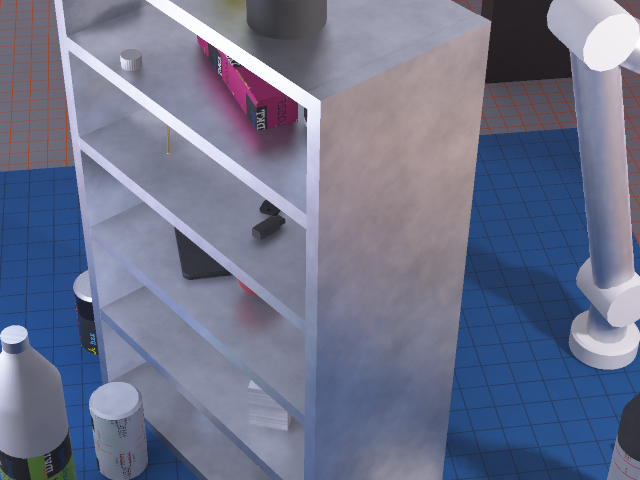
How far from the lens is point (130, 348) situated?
1.859 meters

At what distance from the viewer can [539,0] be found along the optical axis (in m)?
3.884

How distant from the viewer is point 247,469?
1747mm

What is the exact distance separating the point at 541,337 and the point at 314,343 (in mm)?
689

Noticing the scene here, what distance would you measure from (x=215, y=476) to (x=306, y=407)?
347mm

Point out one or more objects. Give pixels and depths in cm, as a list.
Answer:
- plug (267,227): 145.7 cm
- can (119,430): 168.7 cm

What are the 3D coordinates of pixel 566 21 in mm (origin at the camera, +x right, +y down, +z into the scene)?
(282, -250, 1552)

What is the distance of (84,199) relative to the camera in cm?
166.6

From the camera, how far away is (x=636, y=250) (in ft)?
6.971

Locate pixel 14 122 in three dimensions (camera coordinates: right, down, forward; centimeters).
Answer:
(-86.8, -33.4, 385.7)

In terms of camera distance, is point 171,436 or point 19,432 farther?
point 171,436

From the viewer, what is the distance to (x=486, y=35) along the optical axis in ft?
4.233

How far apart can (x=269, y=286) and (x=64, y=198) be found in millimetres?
891

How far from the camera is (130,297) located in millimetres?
1794

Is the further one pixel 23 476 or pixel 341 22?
pixel 23 476

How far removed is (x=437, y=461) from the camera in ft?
5.475

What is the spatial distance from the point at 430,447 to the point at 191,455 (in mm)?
327
